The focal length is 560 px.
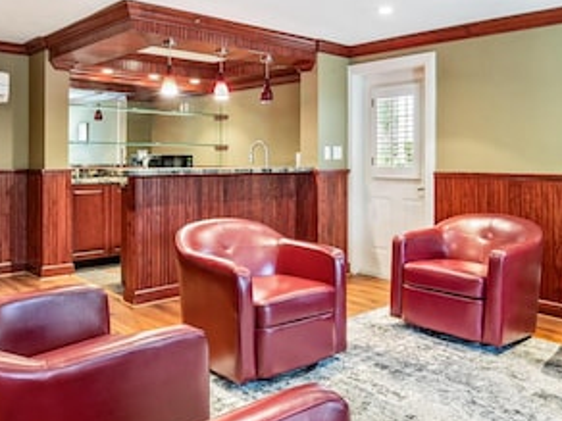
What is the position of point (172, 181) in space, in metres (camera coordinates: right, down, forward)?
(-0.90, -0.24, 4.44)

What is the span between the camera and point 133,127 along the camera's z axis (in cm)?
863

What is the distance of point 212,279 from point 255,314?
0.97 ft

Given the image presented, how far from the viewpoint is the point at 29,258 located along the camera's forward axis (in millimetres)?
5417

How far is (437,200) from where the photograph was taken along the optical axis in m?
5.17

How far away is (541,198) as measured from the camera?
4.55 metres

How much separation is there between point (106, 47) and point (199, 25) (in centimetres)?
83

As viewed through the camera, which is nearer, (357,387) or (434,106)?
(357,387)

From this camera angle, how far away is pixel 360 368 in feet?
10.7

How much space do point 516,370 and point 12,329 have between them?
8.92ft

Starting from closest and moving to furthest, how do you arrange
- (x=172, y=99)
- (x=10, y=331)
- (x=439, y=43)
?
(x=10, y=331) → (x=439, y=43) → (x=172, y=99)

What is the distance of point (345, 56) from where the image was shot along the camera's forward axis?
18.5 feet

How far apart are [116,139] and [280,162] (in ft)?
10.8

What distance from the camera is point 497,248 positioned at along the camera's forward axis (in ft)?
12.7

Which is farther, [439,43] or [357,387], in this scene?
[439,43]

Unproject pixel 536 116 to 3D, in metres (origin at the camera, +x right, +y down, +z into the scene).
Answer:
(1.93, -0.73, 4.54)

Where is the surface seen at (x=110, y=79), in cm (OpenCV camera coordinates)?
(-203, -155, 634)

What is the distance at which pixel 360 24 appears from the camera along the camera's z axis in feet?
15.6

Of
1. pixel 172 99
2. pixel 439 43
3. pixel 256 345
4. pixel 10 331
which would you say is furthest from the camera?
pixel 172 99

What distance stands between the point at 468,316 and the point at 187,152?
5.07 meters

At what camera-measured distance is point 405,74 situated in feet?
17.8

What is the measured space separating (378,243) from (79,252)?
3082 mm

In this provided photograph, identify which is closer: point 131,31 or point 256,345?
point 256,345
